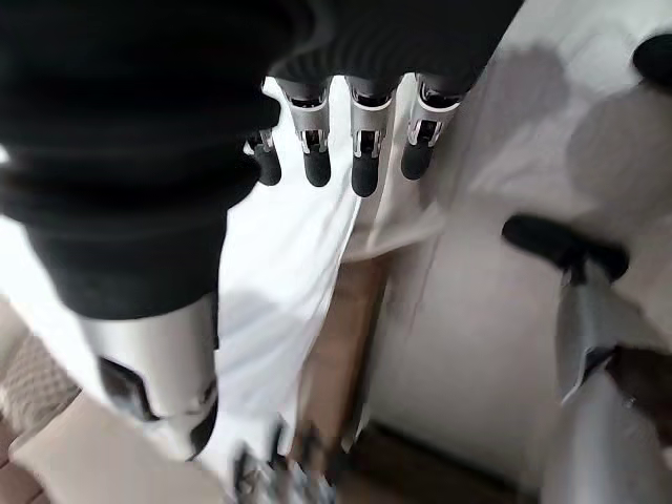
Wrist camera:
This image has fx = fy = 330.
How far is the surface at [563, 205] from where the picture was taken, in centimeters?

59.8 cm

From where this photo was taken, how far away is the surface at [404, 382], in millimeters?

916 mm

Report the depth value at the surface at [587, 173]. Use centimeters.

56.2 cm

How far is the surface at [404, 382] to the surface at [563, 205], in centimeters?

57.2 cm

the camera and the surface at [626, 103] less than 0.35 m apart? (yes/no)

no

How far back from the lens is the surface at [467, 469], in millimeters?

899 mm

